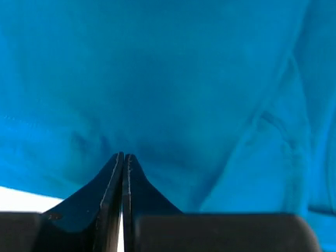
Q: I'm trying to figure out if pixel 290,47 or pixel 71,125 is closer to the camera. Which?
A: pixel 290,47
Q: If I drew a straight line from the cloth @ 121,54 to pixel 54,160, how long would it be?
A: about 0.074 m
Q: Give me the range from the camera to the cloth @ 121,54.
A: about 0.139 m
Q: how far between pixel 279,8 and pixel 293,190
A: about 0.094 m
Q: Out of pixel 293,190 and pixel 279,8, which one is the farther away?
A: pixel 293,190
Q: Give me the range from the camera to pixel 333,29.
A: about 0.132 m
